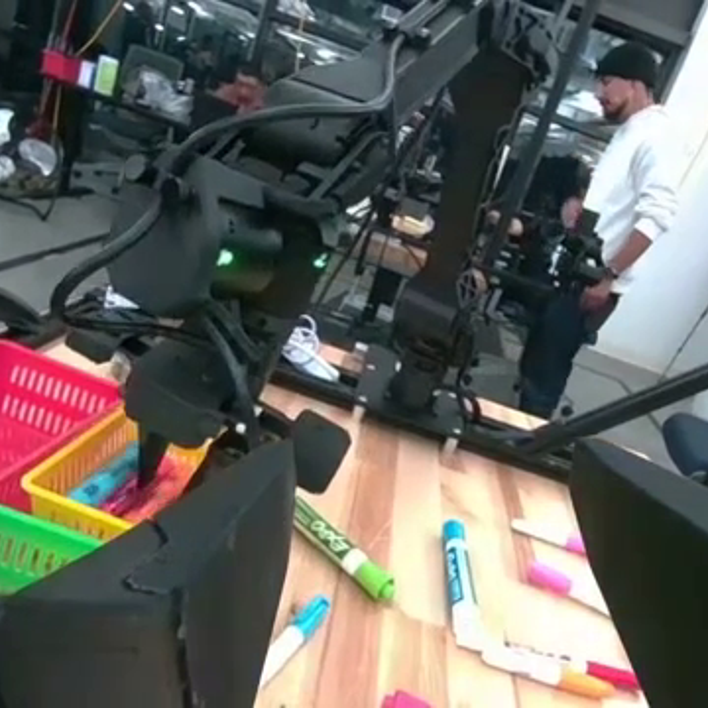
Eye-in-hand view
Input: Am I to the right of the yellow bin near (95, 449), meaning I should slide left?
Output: Yes.
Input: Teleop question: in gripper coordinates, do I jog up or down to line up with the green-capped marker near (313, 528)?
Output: down
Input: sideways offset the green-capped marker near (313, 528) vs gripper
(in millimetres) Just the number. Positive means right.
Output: -61
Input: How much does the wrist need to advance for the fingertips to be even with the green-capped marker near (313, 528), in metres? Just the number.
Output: 0.296
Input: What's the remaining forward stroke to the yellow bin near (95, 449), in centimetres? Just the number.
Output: 26.7
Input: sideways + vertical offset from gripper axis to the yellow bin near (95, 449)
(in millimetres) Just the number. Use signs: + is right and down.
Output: (-196, 138)
